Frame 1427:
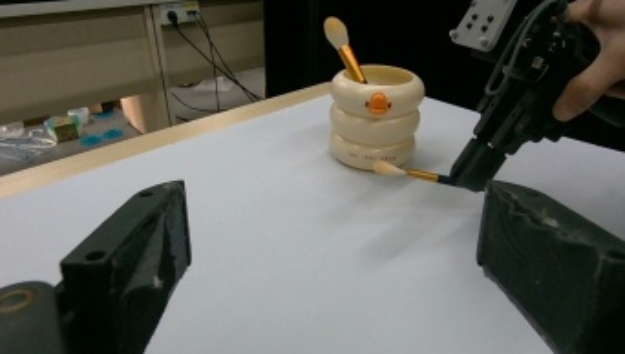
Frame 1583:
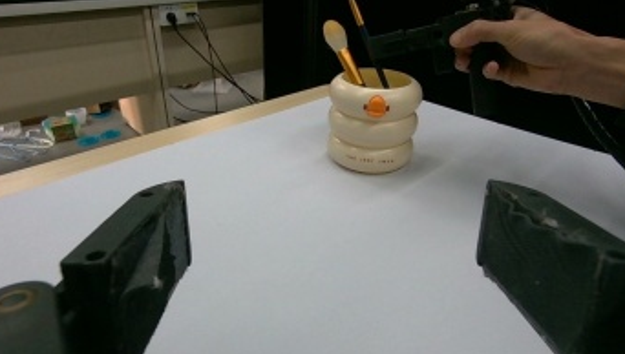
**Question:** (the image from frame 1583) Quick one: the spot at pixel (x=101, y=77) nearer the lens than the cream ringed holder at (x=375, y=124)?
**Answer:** Nope

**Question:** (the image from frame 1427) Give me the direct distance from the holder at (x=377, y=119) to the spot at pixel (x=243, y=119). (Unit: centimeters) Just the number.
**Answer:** 26.6

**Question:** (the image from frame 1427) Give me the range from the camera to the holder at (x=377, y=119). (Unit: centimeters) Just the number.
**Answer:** 41.1

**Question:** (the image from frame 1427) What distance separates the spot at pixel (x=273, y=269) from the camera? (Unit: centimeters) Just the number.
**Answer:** 31.6

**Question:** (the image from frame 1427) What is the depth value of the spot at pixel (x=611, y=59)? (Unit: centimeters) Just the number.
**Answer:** 26.1

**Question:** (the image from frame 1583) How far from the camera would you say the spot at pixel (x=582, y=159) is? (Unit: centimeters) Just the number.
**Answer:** 50.4

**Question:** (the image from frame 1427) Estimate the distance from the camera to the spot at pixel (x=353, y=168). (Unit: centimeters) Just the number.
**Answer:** 45.8

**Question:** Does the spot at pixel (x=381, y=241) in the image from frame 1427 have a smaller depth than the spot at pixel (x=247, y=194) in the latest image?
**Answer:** Yep

